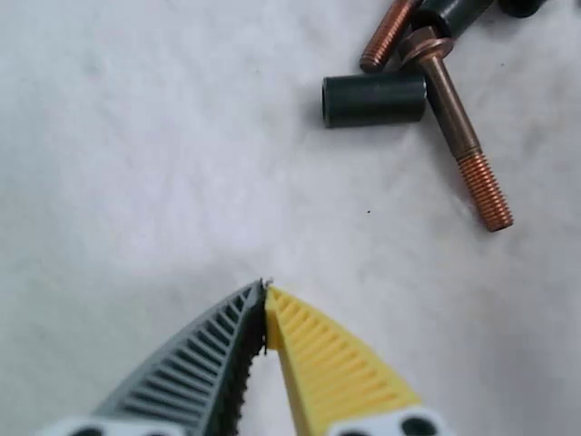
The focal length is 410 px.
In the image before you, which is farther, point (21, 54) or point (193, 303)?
point (21, 54)

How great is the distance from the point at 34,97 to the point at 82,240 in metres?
0.061

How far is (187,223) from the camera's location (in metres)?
0.147

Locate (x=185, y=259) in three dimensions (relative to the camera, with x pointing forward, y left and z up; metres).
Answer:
(0.144, 0.037, -0.014)

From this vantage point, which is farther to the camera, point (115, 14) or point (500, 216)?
point (115, 14)

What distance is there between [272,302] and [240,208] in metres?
0.043

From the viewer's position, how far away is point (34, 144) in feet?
0.504

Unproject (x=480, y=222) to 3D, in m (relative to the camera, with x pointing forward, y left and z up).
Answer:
(0.146, -0.067, -0.002)

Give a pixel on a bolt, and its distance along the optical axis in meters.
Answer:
[457,135], 0.140 meters

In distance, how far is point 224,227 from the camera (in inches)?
5.75

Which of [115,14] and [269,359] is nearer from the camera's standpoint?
[269,359]

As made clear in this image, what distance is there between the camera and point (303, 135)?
0.502 feet

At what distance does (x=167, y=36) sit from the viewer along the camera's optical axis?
162 mm

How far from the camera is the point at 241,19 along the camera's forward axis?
6.43 inches

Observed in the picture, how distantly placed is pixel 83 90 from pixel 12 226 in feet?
0.187

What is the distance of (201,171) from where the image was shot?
0.151 meters

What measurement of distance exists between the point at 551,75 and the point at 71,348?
0.200 meters

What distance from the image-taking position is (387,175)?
0.490 feet
